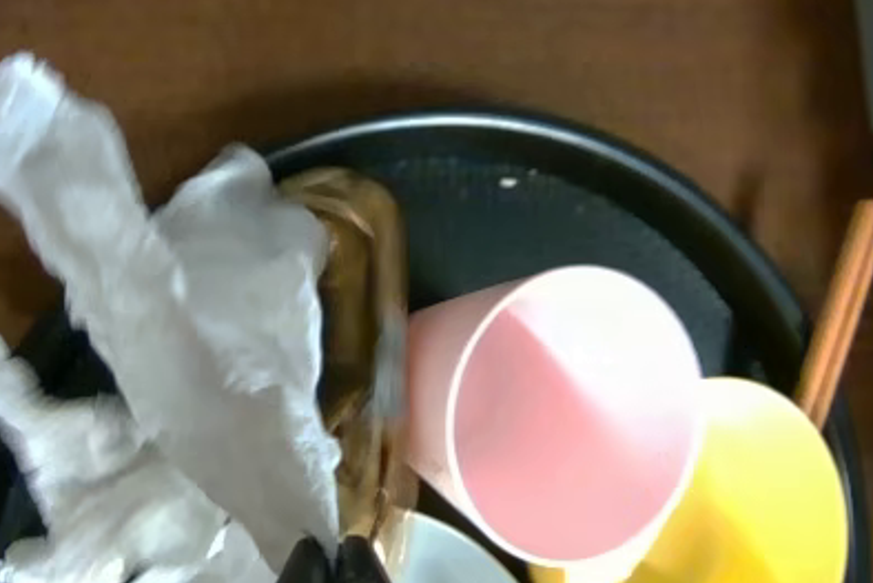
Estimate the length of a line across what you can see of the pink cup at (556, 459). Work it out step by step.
Real size: about 7.6 cm
Opposite edges: (552, 271), (559, 566)
Size in pixels = sqrt((559 - 552)^2 + (566 - 271)^2) = 295 px
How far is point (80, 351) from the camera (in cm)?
21.7
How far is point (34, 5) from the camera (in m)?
0.225
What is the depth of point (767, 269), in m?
0.286
